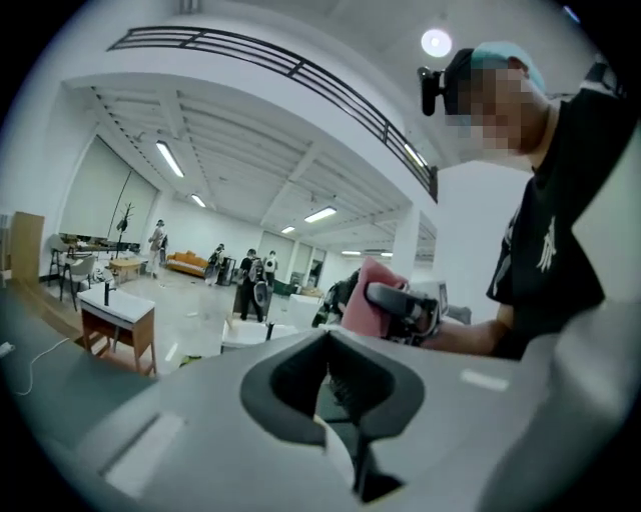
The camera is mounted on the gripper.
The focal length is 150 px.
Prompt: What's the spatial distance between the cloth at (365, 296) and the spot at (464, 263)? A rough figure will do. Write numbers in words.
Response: Two hundred seventy-seven centimetres.

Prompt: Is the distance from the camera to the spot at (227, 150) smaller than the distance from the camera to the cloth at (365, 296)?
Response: No.

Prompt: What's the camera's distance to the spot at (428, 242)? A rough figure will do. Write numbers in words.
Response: Three hundred sixty-nine centimetres.

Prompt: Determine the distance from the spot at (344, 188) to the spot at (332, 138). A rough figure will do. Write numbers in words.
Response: One hundred thirty centimetres.

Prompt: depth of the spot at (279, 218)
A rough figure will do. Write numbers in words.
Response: Four hundred ninety-seven centimetres.

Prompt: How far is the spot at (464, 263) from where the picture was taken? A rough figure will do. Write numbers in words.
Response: One hundred ninety-one centimetres.

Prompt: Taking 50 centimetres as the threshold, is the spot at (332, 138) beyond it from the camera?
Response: Yes.

